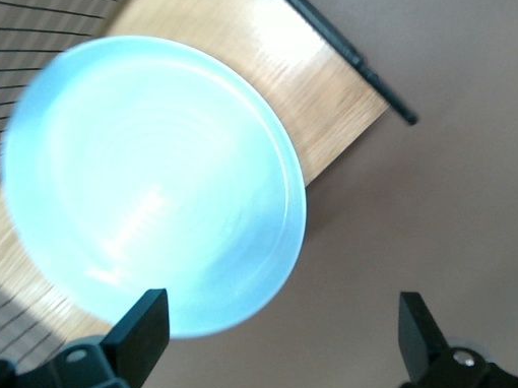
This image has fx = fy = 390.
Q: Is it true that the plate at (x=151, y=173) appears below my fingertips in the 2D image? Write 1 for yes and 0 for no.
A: 0.
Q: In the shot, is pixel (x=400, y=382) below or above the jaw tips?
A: In the shot, pixel (x=400, y=382) is below the jaw tips.
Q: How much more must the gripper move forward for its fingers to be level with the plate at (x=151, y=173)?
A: About 4in, forward only.
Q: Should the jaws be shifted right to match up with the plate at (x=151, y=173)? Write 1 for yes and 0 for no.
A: 0
